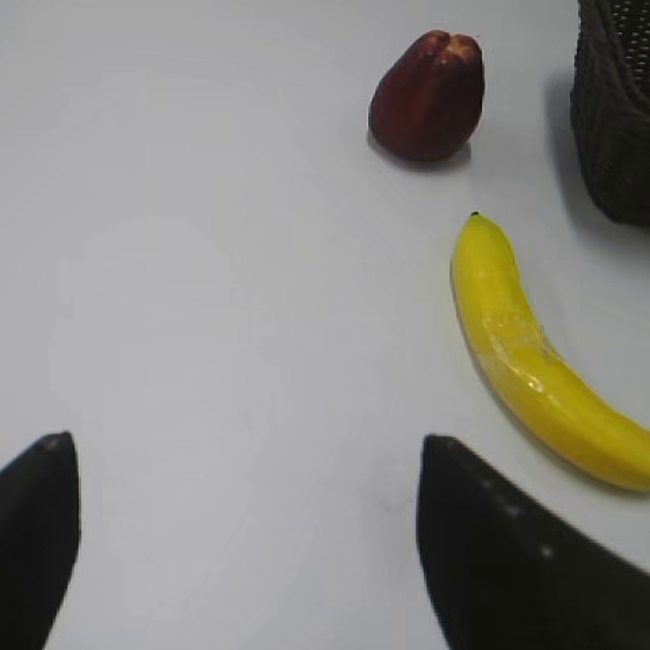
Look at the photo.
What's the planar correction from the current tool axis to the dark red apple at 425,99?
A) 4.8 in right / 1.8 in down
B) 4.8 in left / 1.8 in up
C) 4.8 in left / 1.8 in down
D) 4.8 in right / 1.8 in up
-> D
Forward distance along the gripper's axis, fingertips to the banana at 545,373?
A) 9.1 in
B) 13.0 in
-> A
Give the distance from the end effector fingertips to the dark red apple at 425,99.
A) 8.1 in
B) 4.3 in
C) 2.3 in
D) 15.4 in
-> D
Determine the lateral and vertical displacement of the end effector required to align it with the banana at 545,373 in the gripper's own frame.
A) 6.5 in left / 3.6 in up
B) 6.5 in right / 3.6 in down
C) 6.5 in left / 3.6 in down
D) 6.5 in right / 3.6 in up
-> B
